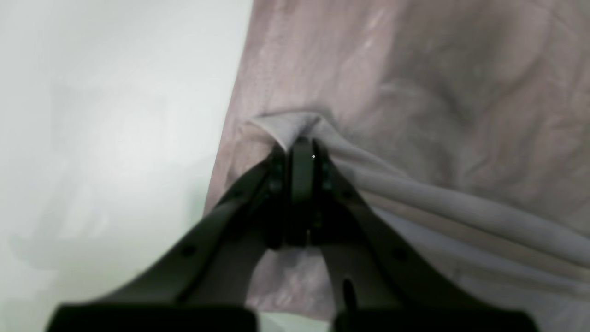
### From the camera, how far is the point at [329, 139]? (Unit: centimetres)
13.2 centimetres

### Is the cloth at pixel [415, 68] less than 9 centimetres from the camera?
no

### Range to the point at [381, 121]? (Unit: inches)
5.4 inches

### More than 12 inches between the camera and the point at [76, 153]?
no

